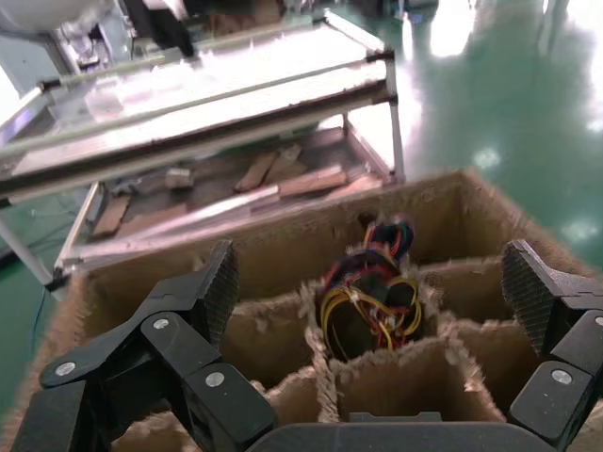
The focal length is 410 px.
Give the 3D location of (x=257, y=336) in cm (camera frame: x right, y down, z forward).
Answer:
(-3.7, 9.6, 35.9)

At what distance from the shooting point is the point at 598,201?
178.3 cm

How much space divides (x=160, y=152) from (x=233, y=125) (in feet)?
0.63

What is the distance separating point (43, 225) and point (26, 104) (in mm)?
1457

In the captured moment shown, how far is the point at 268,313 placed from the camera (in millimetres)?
348

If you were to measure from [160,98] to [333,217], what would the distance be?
1.04 m

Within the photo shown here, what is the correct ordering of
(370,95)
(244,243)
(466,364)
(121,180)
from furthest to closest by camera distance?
(121,180), (370,95), (244,243), (466,364)

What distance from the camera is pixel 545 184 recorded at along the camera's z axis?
1957mm

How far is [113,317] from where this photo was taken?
408 mm

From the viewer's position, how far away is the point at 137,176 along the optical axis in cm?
180.6

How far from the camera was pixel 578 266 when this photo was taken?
11.09 inches

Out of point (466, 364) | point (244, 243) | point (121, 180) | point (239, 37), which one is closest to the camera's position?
point (466, 364)

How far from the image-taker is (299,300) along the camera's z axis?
13.48 inches

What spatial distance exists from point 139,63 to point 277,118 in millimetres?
787

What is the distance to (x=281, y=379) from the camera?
0.39 meters

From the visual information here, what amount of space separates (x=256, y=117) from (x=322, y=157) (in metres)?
0.58

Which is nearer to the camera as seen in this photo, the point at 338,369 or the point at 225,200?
the point at 338,369

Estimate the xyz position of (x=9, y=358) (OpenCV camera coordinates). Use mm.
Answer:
(-1215, 556, 1827)

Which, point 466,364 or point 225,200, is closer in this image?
point 466,364

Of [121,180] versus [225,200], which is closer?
[225,200]

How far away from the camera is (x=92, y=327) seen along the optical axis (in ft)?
1.22

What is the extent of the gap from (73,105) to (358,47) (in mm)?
929

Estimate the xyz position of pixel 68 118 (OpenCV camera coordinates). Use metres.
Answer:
(-0.694, -0.323, 1.299)
